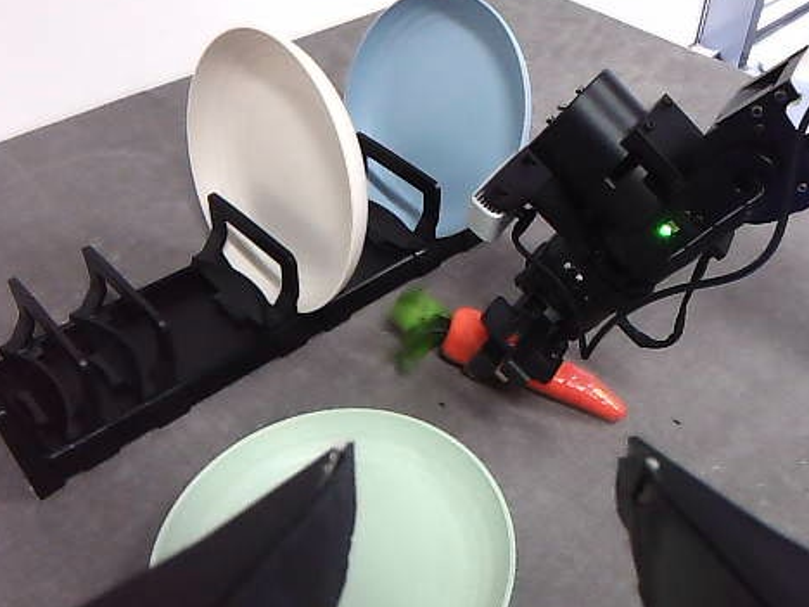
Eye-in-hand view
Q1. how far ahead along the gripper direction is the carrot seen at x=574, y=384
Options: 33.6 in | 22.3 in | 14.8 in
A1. 14.8 in

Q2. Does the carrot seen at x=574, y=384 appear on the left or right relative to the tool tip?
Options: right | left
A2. right

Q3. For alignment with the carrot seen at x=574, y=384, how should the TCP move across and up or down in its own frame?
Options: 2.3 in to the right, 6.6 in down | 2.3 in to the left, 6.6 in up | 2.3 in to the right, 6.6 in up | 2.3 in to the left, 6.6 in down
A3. 2.3 in to the right, 6.6 in down

